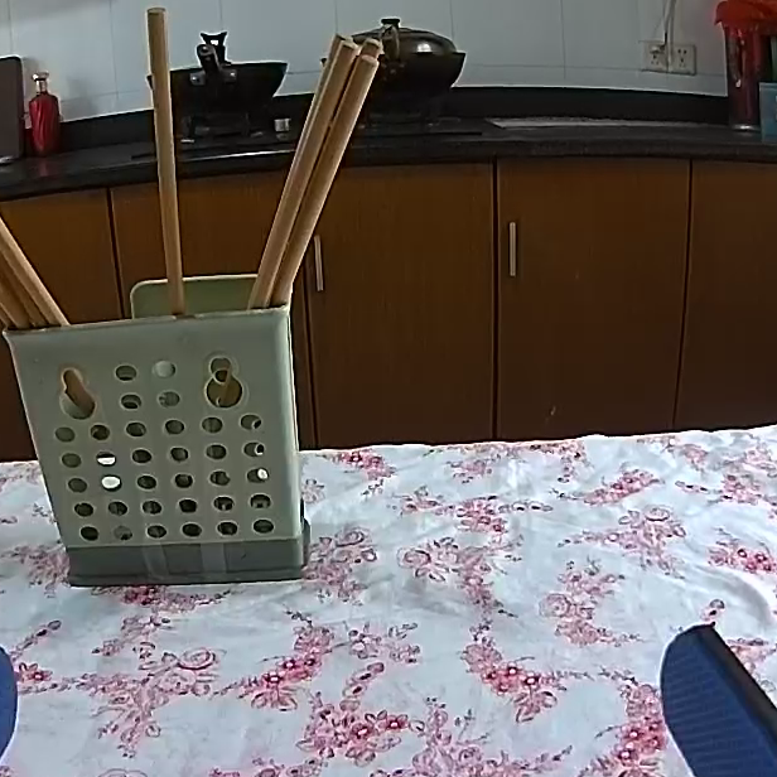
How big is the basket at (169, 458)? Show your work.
True span ≈ 14.9 cm
Edge pixels: (144, 282), (167, 581)
Span in pixels = √((167 - 144)² + (581 - 282)²) = 300 px
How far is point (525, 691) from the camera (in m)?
0.292
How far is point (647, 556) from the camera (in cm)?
37.5
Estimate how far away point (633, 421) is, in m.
1.571
